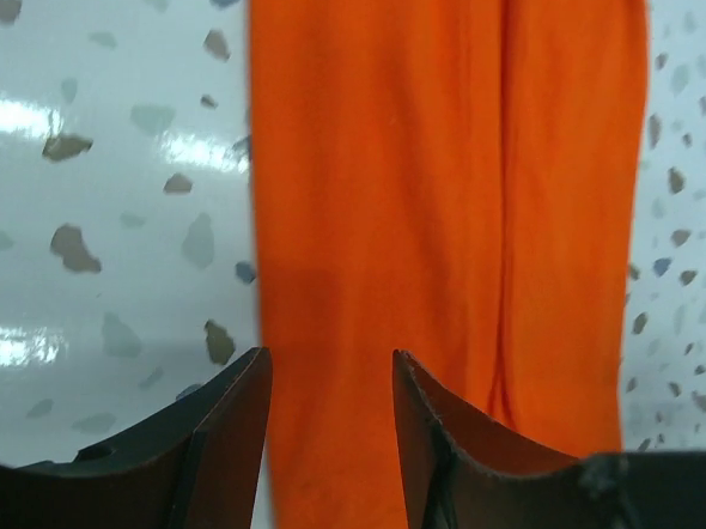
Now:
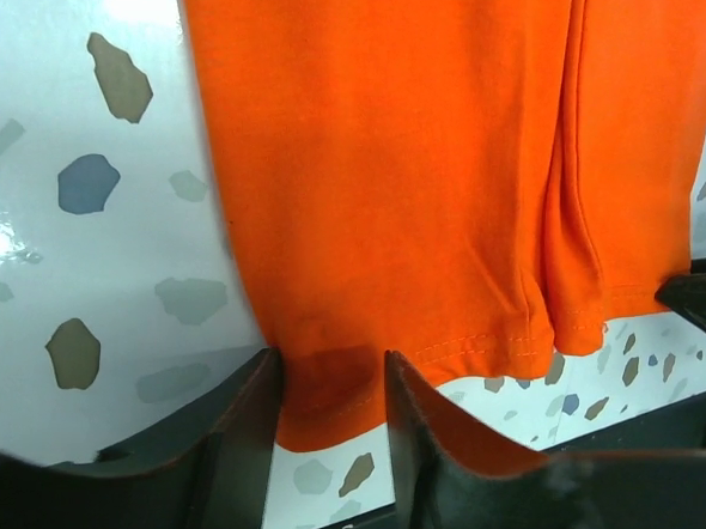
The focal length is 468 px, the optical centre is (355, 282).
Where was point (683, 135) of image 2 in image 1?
[599, 350]
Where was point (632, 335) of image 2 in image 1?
hidden
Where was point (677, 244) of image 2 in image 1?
[608, 434]
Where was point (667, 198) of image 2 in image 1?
[592, 394]
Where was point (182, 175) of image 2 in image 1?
hidden
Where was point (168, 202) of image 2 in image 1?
hidden
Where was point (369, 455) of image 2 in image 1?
out of view
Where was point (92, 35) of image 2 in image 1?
[210, 321]
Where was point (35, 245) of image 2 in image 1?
hidden
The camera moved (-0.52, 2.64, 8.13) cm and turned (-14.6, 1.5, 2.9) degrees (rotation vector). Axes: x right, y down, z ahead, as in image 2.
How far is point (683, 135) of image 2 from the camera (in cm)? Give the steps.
Same point in image 1: (599, 350)
Lens distortion: small
Without the rotation = (599, 350) rotated by (14.6, -1.5, -2.9) degrees = (583, 218)
Disparity in x = 583 − 683 = -100 px
Pixels from centre = 583 − 355 = 228 px
Depth = (focal length × move right − pixels from centre × move ahead) / disparity = (468 × (-0.52) − 228 × 8.13) / (-100) = (-243.36 − 1853.64) / (-100) = -2097 / (-100) = 21.0 cm
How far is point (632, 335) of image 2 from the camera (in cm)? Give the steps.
Same point in image 1: hidden, so can't triangulate
Depth by eye ≈ 25.2 cm
